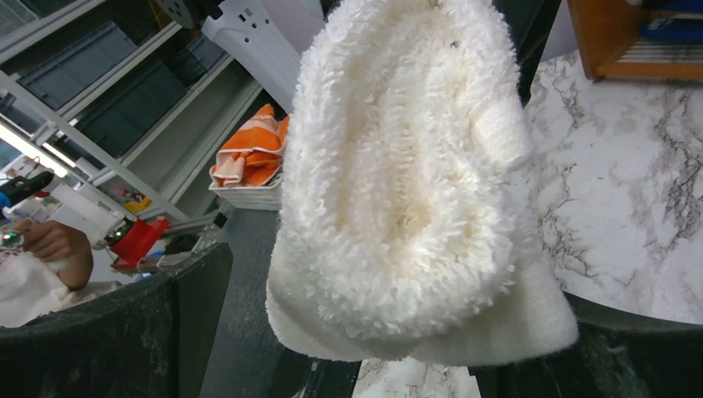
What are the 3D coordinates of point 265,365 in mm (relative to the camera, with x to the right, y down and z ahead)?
(-118, 218, 475)

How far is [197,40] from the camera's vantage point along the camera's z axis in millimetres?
2304

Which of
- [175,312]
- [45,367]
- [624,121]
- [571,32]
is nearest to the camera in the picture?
[45,367]

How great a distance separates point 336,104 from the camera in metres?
0.069

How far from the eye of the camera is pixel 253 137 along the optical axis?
2.459ft

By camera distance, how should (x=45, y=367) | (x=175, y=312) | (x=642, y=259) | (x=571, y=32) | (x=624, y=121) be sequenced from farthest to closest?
(x=571, y=32) > (x=624, y=121) > (x=642, y=259) > (x=175, y=312) > (x=45, y=367)

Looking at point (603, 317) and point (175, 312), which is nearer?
point (603, 317)

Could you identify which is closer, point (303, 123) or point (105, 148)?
point (303, 123)

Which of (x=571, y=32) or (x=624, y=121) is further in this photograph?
(x=571, y=32)

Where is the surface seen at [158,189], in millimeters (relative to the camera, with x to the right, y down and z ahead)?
(-1179, -73, 2154)

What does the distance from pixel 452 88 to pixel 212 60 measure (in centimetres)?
264.8

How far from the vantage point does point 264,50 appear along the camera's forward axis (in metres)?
0.405

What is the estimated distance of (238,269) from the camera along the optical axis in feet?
2.267

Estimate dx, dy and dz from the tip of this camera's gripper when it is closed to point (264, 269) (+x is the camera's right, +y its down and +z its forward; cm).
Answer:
(-15.1, 10.1, 48.7)

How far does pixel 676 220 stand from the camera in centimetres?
31.1

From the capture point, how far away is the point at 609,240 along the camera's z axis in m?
0.332

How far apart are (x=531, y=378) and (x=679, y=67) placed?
1.568 ft

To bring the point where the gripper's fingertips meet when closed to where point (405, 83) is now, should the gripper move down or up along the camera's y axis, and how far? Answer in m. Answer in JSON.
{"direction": "up", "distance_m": 0.043}

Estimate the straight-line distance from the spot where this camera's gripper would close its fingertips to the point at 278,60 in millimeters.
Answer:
331

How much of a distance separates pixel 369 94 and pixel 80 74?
229.5cm

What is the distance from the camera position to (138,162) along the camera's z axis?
6.835ft

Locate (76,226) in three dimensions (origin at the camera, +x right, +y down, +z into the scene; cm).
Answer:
(-72.3, 6.6, 92.5)

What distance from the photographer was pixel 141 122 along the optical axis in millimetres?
1940

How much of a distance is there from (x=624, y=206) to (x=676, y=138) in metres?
0.094

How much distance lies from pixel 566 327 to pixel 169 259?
945mm

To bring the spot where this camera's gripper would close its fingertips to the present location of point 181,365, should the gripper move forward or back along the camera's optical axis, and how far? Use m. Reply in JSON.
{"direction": "back", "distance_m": 0.047}
